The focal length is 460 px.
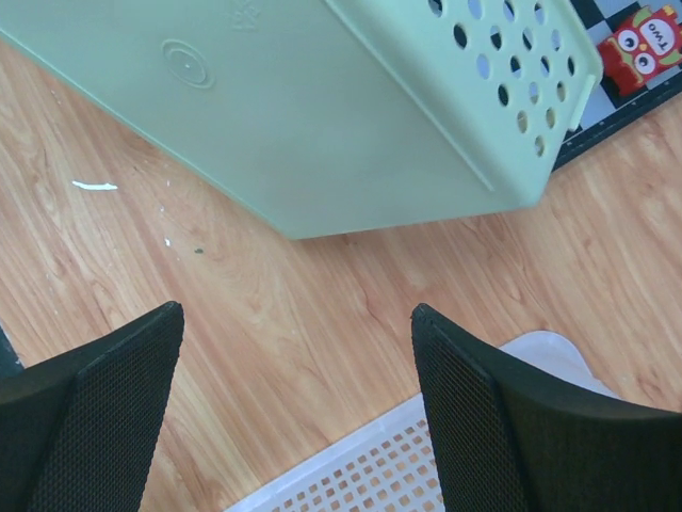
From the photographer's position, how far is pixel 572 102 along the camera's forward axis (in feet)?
0.714

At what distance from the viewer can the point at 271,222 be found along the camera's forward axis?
1.096 ft

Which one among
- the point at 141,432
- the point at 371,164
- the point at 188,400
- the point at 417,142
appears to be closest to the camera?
the point at 141,432

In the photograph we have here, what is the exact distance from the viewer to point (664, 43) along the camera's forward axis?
387 millimetres

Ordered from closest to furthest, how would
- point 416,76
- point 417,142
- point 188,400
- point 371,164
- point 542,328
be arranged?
point 416,76 < point 417,142 < point 371,164 < point 188,400 < point 542,328

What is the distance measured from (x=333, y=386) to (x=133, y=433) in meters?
0.265

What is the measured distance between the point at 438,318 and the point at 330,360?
9.61 inches

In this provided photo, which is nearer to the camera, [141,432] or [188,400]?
[141,432]

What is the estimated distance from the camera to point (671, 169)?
424 millimetres

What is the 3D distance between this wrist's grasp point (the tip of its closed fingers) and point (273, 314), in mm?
216

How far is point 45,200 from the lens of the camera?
0.338m

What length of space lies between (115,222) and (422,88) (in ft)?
0.916

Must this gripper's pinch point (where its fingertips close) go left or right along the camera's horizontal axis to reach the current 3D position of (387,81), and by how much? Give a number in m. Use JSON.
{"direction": "right", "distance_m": 0.030}

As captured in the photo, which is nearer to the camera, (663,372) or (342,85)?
(342,85)

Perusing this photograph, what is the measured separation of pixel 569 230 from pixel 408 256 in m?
0.145

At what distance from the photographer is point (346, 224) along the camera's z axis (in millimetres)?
282

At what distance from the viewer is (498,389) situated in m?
0.083

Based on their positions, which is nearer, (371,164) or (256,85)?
(256,85)

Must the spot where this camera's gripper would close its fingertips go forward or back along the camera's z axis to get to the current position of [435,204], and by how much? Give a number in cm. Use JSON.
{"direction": "forward", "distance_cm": 7.1}

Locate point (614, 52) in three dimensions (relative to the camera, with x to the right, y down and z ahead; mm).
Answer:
(222, -166, 382)

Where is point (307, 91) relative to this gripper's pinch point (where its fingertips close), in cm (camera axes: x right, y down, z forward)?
(0.1, -8.3, 3.0)

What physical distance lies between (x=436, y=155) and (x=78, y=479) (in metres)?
0.157

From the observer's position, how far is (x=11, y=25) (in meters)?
0.212

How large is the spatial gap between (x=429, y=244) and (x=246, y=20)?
0.261 m

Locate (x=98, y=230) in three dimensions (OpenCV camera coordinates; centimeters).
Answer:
(-18.8, -1.9, 34.3)

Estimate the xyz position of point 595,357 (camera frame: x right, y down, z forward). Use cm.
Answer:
(21.4, 8.6, 39.8)

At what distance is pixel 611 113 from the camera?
0.395 meters
